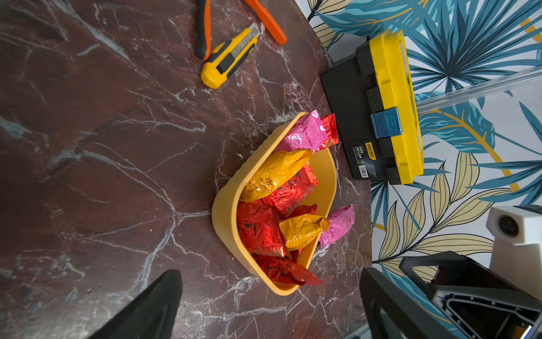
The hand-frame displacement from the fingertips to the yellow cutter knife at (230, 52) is 6 cm to the left, 10 cm up and 25 cm forward.
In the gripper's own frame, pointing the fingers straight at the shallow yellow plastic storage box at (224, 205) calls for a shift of 5 cm to the left and 4 cm down.
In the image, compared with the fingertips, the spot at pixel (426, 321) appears lower.
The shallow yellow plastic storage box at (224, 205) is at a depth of 21 cm.
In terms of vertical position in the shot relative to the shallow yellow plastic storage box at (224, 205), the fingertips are further down.
